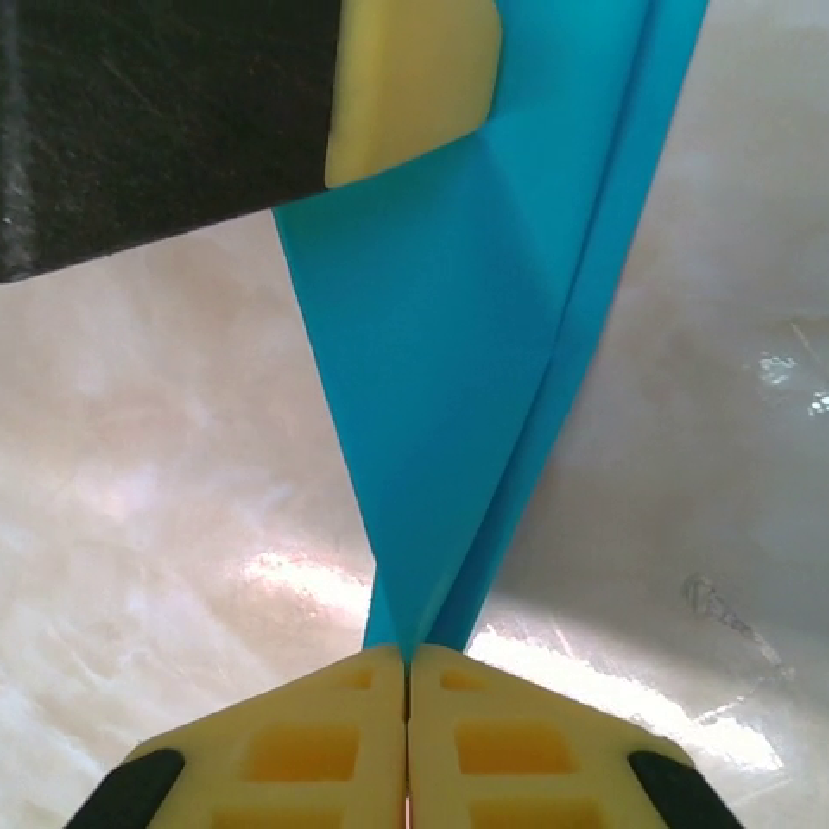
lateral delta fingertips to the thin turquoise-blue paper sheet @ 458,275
Right by 0.8 cm.
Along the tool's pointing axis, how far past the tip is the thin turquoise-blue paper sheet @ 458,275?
Roughly 3.7 cm.
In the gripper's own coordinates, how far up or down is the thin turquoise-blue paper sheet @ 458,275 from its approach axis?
Up by 4.7 cm.
